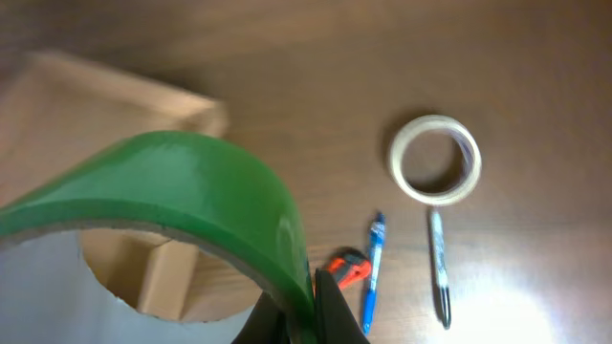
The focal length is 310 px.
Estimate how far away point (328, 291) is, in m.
0.08
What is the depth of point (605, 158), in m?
0.34
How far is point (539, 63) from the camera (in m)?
0.35
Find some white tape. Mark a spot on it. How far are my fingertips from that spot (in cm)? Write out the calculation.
Where the fingertips would meet: at (302, 285), depth ~ 9.5 cm
White tape: at (430, 123), depth ~ 33.6 cm
Forward = object depth - fingertip depth = 33.6 - 9.5 = 24.1 cm
Right of the fingertips ~ 13.9 cm
Down from the fingertips ~ -8.6 cm
Distance = sqrt(forward**2 + right**2 + down**2) = sqrt(24.1**2 + 13.9**2 + (-8.6)**2) = 29.1 cm
